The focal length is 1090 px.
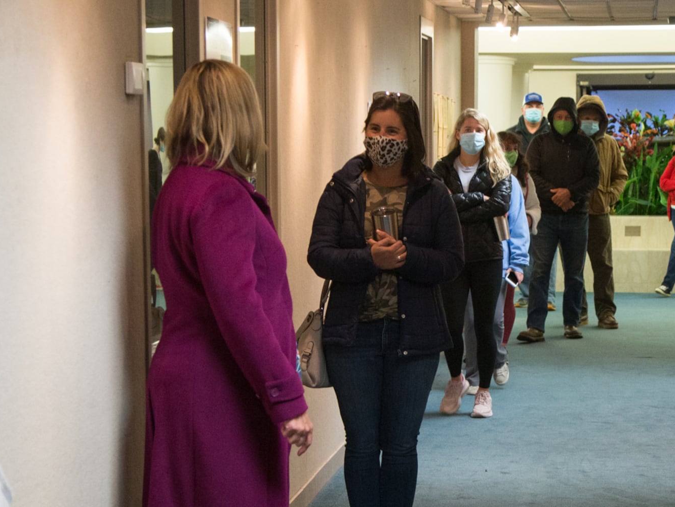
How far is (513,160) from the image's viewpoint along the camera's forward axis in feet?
28.2

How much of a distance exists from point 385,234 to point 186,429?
1.03 meters

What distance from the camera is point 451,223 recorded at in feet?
11.1

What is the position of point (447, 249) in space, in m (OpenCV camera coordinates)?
(0.34, -0.01, 3.37)

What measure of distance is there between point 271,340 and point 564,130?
19.4ft

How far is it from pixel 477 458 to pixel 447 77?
4858 mm

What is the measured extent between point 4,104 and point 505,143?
6.89 meters

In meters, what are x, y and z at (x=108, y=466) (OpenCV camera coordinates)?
(-0.55, 0.51, 2.59)

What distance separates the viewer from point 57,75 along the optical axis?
7.41ft

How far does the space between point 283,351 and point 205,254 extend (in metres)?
0.39

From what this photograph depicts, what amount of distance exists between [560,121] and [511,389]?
2249 mm

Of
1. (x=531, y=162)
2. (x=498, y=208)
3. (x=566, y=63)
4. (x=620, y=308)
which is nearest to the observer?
(x=498, y=208)

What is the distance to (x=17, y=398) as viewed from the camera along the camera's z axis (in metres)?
2.13

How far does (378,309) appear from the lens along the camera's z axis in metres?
3.32

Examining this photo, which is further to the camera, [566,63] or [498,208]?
[566,63]

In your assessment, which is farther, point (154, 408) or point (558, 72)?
point (558, 72)

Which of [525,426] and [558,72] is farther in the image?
[558,72]

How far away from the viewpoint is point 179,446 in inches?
96.2

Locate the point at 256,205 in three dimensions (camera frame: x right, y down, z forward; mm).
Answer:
(-187, -112, 2510)

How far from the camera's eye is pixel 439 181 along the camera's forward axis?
11.3 ft

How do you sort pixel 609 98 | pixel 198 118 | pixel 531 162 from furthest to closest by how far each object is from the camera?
pixel 609 98, pixel 531 162, pixel 198 118

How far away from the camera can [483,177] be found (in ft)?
18.5

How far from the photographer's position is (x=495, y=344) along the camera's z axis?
6.10 metres
